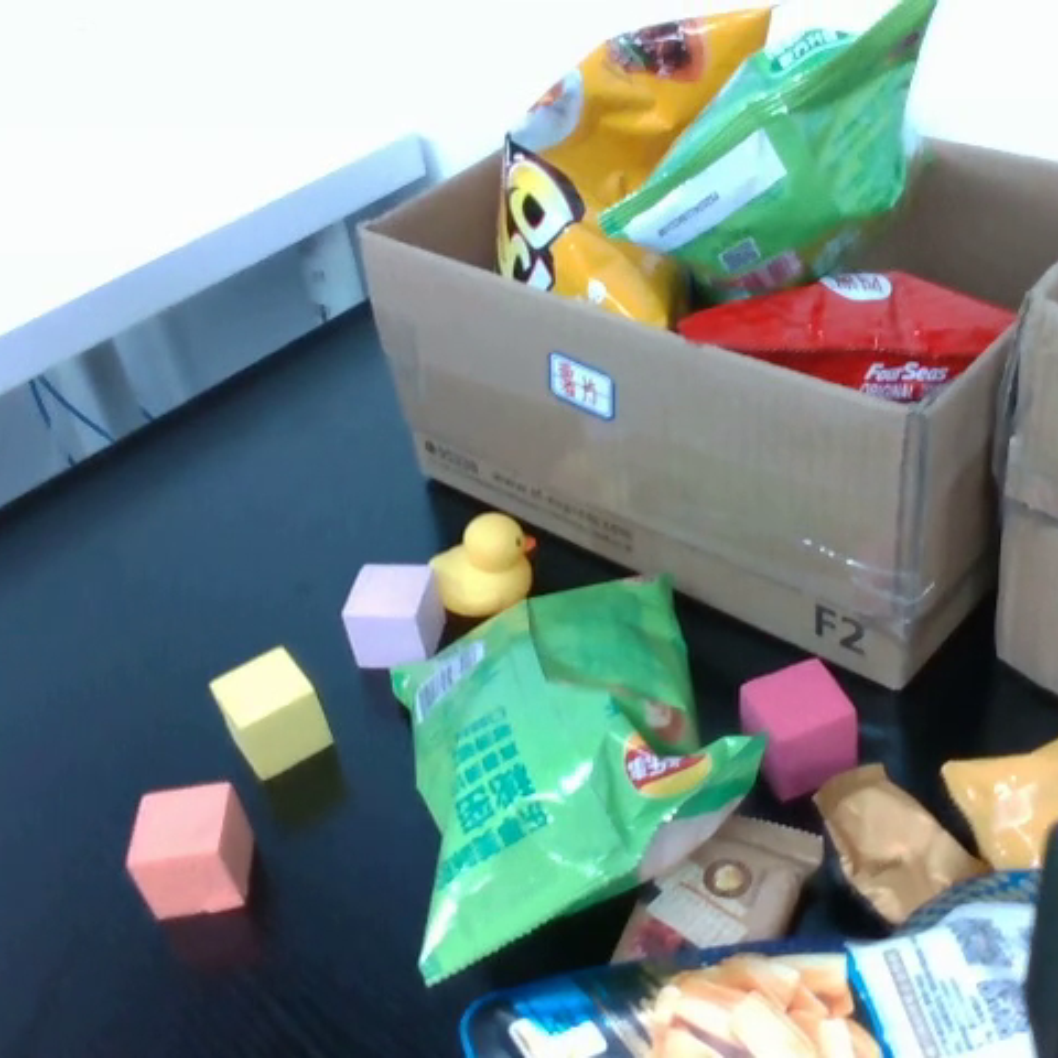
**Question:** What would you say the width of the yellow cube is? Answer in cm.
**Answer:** 3.9

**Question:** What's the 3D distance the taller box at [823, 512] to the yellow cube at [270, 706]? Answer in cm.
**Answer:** 25.0

